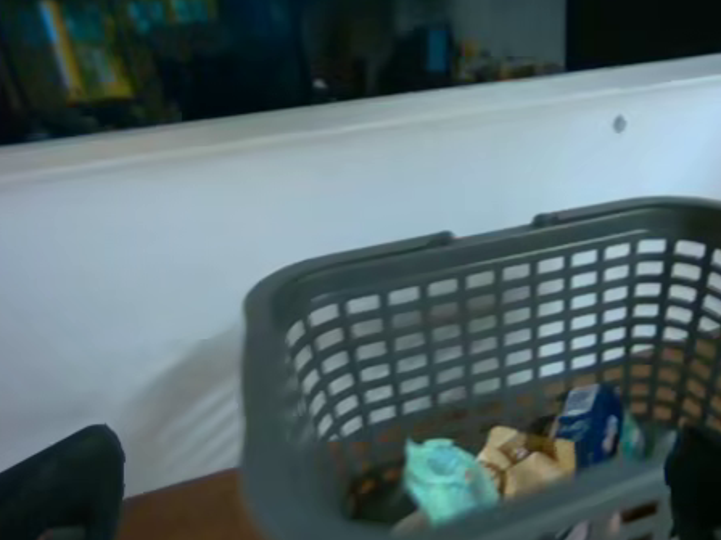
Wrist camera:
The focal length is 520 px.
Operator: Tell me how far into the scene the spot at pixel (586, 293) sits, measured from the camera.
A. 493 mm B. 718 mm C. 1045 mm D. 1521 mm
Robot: A
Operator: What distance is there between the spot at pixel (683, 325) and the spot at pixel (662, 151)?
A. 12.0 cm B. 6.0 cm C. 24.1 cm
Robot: C
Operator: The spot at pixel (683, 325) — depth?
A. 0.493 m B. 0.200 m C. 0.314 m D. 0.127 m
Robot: A
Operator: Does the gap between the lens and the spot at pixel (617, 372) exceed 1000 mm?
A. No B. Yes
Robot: A
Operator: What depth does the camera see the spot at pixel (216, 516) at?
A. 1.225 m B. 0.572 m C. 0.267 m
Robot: B
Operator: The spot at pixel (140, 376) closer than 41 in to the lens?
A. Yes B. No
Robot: A
